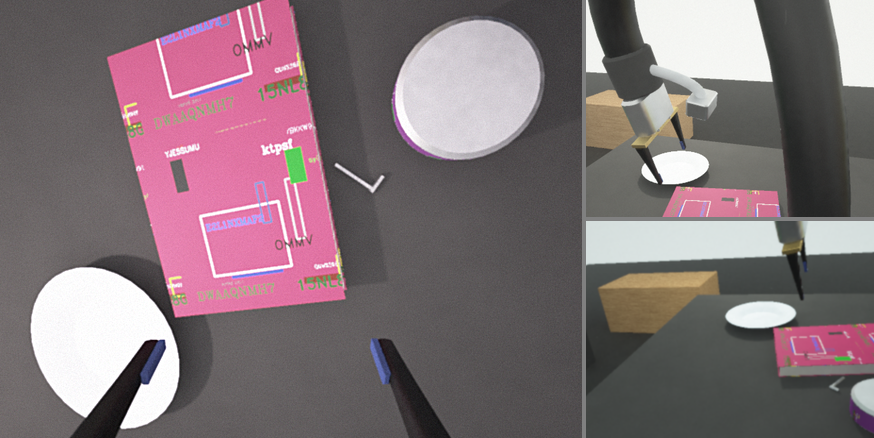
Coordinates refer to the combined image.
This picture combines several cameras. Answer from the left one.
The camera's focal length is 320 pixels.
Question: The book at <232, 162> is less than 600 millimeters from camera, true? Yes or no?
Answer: Yes

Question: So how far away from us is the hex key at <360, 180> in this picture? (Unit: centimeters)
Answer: About 25.3 centimeters from the camera.

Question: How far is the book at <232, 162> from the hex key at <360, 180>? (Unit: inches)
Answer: About 4.0 inches, straight-line.

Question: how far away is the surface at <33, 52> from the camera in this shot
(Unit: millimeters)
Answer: The camera is 305 millimeters from the surface at <33, 52>.

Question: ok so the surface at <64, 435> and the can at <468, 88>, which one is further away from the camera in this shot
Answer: The surface at <64, 435> is the farther one.

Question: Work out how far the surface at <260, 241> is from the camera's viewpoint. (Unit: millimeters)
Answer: Depth: 262 millimeters.

